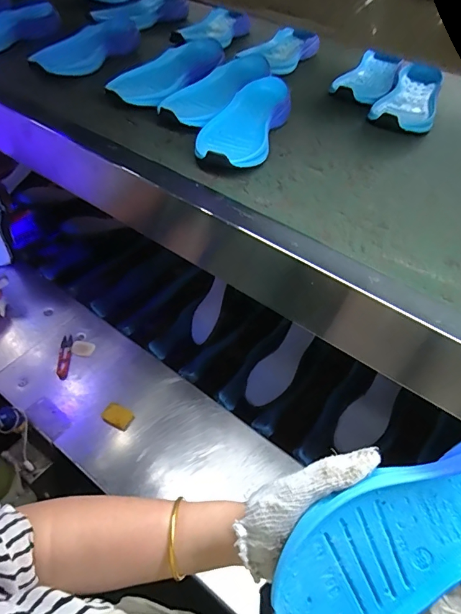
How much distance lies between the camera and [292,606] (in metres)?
0.276

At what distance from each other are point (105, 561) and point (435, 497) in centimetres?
25.4

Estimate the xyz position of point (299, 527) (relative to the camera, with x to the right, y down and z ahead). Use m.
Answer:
(0.049, 0.157, 0.290)

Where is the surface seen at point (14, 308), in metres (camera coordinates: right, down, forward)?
(-0.501, 0.004, 0.948)

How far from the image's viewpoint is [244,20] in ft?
3.201

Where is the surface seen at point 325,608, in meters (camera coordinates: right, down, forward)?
(0.065, 0.207, 0.280)

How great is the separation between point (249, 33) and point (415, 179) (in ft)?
2.205

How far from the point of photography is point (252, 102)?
0.640 meters

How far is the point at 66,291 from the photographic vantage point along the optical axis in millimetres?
1046

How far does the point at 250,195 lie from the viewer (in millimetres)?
512

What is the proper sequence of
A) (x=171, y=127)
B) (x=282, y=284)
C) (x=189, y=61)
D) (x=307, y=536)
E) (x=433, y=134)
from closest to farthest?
(x=307, y=536) < (x=171, y=127) < (x=433, y=134) < (x=189, y=61) < (x=282, y=284)

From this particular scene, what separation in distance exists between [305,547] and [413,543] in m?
0.079

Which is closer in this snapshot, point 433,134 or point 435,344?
point 433,134

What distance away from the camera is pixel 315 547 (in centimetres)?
28.5

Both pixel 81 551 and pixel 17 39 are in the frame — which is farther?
pixel 17 39

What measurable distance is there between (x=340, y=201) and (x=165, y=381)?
497 mm

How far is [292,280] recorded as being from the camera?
950mm

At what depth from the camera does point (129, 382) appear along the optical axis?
81.1 centimetres

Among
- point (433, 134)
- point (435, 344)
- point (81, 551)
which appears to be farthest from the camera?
point (435, 344)

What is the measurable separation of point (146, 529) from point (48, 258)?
0.957 meters

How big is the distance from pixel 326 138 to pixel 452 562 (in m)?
0.562

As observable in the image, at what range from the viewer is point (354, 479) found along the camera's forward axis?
0.289m

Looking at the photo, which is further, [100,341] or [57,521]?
[100,341]
